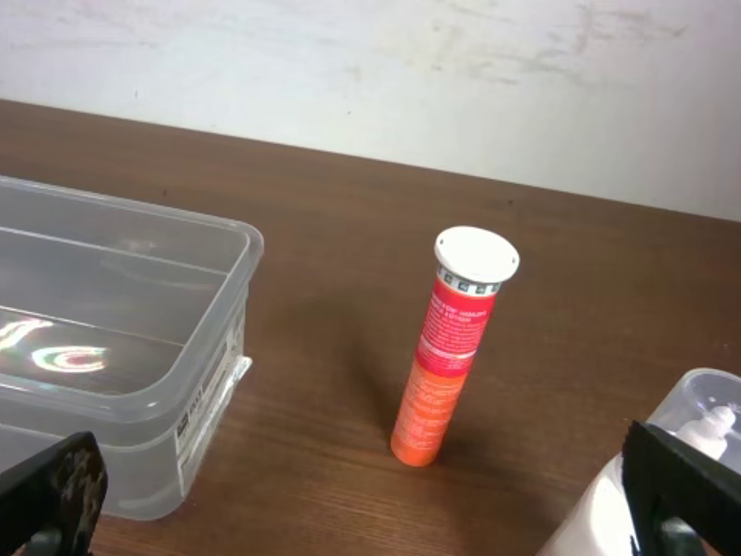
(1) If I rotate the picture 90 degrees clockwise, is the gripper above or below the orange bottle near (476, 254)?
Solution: Above.
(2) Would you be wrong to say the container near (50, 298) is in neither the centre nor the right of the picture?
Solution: No.
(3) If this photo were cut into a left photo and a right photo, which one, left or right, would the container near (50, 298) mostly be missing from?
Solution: Right.
